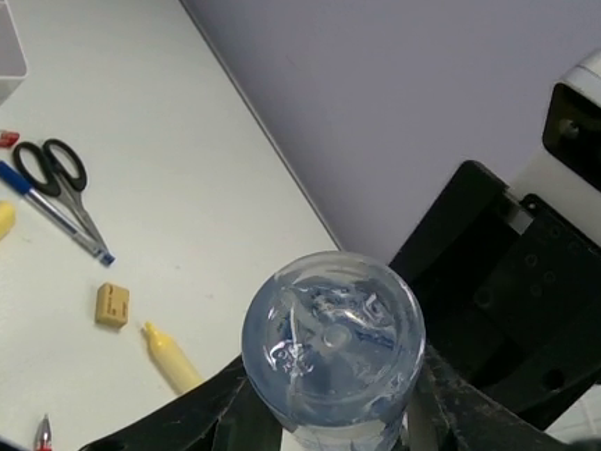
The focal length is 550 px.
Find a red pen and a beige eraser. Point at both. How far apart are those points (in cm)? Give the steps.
Red pen: at (43, 439), depth ~ 36.2 cm
Beige eraser: at (110, 312), depth ~ 43.9 cm
Offset in the image plane ~ 8.2 cm
Depth offset = 43.9 - 36.2 = 7.7 cm
Straight-line distance = sqrt(offset in the image plane**2 + depth offset**2) = sqrt(8.2**2 + 7.7**2) = 11.2 cm
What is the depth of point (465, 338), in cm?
23.6
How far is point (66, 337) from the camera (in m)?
0.411
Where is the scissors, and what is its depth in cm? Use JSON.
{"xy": [64, 184], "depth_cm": 46.9}
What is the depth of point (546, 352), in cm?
20.0
